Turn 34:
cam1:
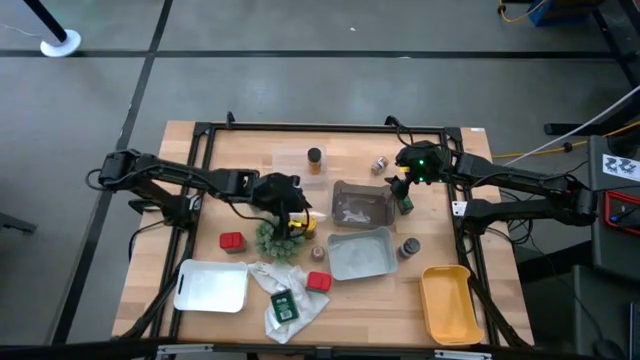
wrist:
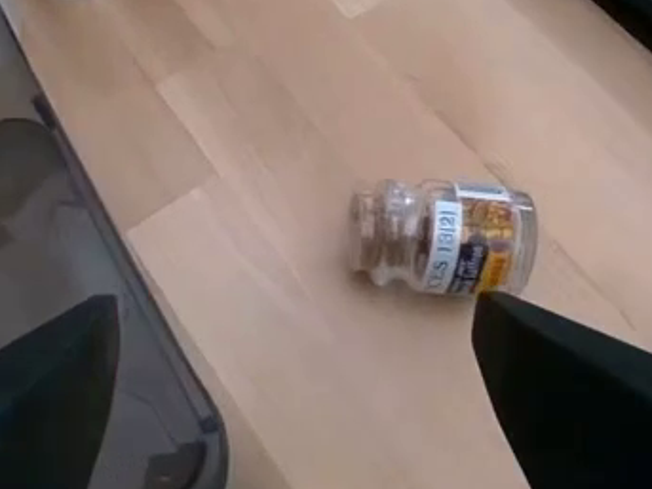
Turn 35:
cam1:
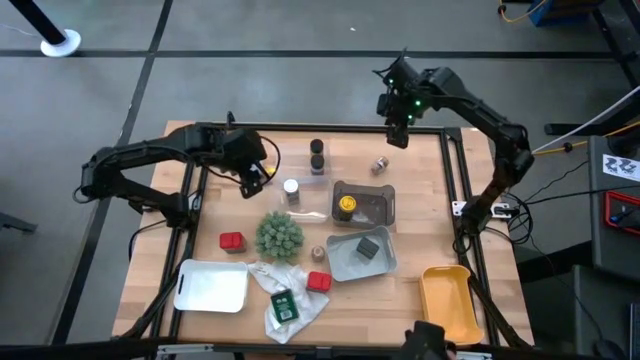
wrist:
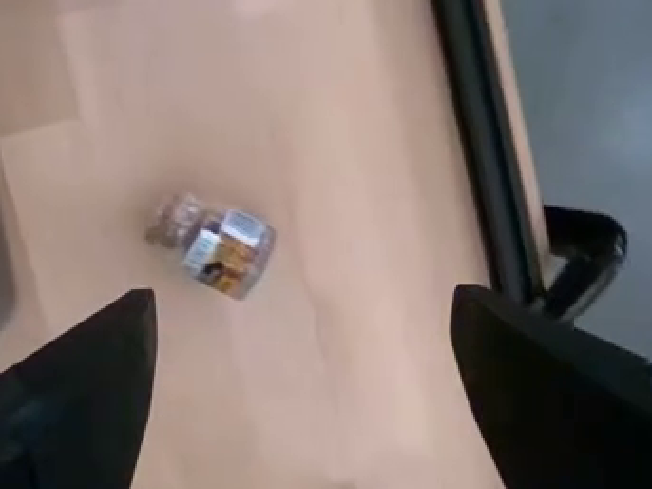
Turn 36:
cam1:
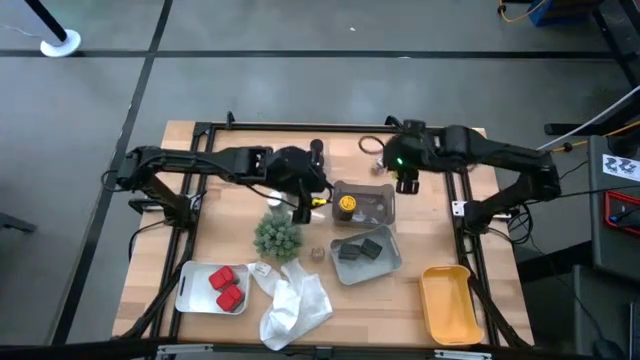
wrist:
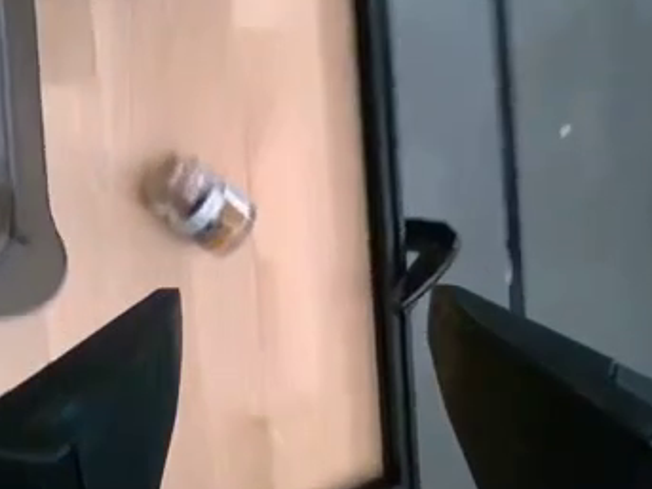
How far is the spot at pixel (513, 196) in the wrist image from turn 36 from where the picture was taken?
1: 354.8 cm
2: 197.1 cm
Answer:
2
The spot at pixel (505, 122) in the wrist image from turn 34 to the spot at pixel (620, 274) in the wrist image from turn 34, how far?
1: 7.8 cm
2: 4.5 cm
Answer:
1
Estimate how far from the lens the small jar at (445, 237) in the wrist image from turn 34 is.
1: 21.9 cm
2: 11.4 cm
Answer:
1
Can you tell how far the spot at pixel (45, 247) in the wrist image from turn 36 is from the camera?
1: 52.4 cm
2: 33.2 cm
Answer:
2
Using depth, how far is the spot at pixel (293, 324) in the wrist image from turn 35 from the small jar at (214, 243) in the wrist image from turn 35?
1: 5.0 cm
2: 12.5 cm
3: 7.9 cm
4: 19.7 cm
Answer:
3
